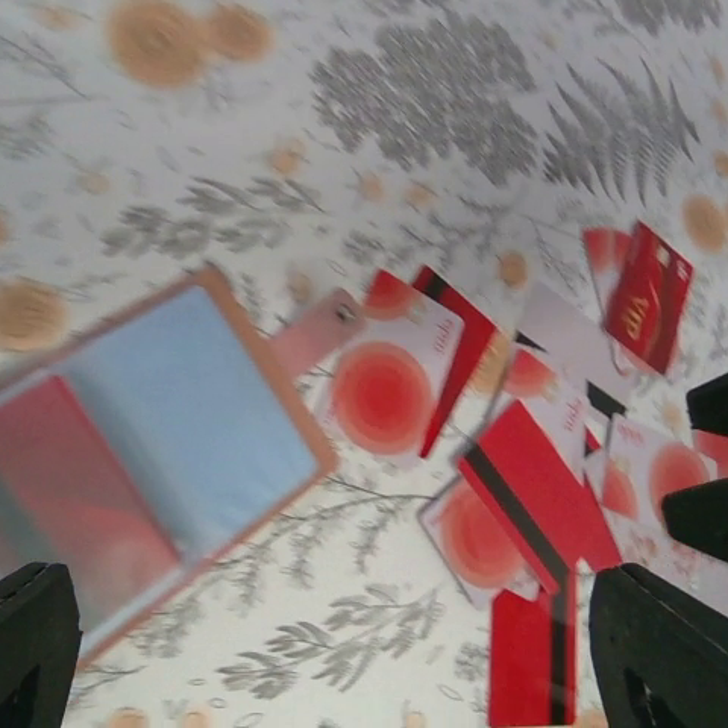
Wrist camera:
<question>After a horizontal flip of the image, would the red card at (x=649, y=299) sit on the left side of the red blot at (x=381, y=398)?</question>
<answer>yes</answer>
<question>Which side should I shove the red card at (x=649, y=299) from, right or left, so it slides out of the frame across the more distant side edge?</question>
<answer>right</answer>
